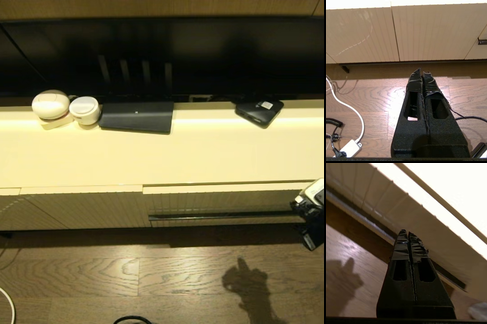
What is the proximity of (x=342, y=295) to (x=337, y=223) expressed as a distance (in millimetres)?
263

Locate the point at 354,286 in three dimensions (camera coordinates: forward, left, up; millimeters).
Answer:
(514, 192, -158)

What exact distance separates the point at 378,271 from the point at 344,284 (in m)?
0.129

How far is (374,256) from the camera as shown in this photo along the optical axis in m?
0.551

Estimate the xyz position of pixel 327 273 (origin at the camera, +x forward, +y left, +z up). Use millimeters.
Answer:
(485, 278, -105)

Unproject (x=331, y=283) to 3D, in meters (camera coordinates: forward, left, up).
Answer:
(0.487, 0.265, -0.139)

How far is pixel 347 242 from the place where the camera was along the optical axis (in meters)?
0.519

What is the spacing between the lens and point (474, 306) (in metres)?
0.708

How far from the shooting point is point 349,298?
50.5cm

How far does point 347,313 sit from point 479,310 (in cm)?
58.1

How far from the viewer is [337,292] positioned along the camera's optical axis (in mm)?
492

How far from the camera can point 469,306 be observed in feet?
2.281

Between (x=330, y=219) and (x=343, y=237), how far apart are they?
0.079 metres

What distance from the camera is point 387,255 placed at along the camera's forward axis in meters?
0.572

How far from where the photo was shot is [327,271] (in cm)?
48.5

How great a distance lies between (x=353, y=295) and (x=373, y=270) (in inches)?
4.62

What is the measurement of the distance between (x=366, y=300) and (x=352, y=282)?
0.288 feet

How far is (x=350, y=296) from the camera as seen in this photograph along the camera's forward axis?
507 millimetres
